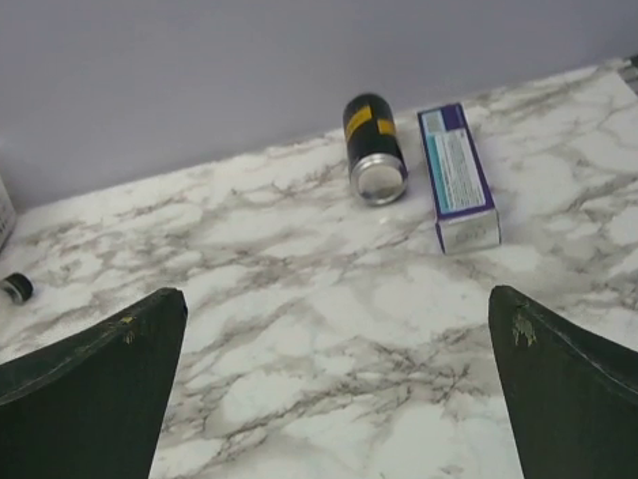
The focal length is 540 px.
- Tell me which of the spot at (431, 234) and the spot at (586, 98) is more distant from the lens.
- the spot at (586, 98)
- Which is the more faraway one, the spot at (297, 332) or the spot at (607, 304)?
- the spot at (297, 332)
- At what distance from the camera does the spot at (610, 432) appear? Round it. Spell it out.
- eight centimetres
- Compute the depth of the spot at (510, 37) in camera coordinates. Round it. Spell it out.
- fifty-nine centimetres
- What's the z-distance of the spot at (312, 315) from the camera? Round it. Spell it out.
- forty-five centimetres
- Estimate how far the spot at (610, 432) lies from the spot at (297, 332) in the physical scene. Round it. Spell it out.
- thirty-eight centimetres
